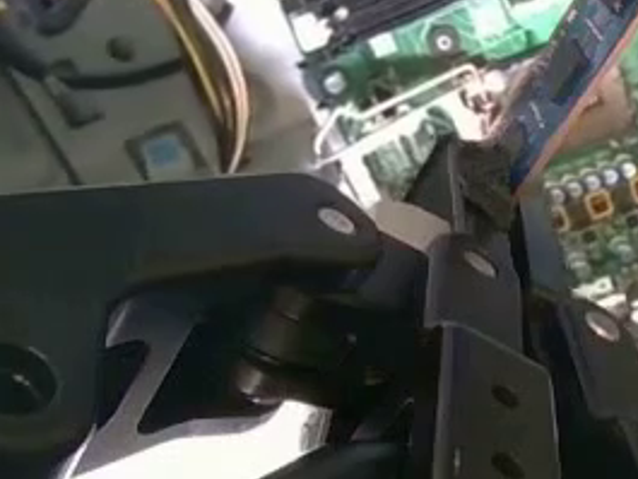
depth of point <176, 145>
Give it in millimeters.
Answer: 386 millimeters
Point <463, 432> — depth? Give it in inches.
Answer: 3.3 inches
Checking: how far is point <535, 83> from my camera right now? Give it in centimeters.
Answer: 15.8 centimeters
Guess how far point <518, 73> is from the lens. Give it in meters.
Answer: 0.344 meters
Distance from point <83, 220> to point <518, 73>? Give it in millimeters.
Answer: 276 millimeters
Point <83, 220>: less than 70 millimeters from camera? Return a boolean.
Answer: false
